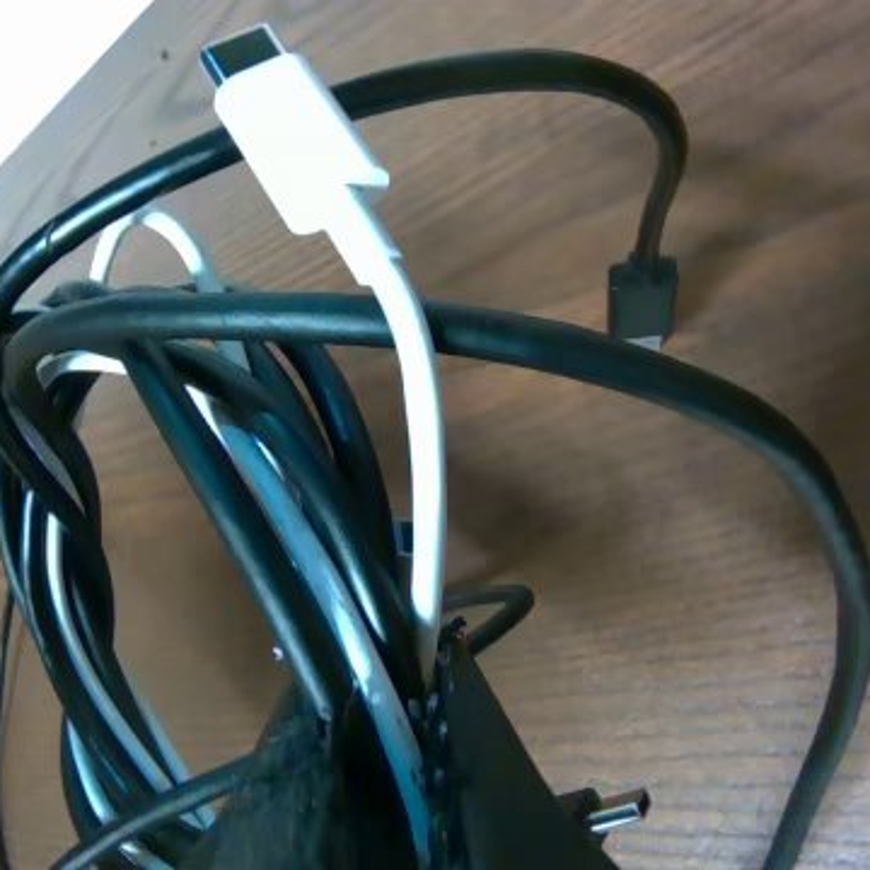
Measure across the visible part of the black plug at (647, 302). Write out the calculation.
Real size ≈ 1.6 cm
Edges: (610, 302), (675, 302)
Size in pixels = 675 − 610 = 65 px
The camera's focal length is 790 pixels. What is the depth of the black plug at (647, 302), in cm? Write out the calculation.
Depth = focal length × real size / size in pixels = 790 × 1.6 / 65 = 19.4 cm
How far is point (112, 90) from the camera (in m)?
0.49
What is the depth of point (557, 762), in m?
0.20
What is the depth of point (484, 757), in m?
0.07
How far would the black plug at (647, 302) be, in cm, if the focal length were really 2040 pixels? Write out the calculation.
Depth = focal length × real size / size in pixels = 2040 × 1.6 / 65 = 50.2 cm
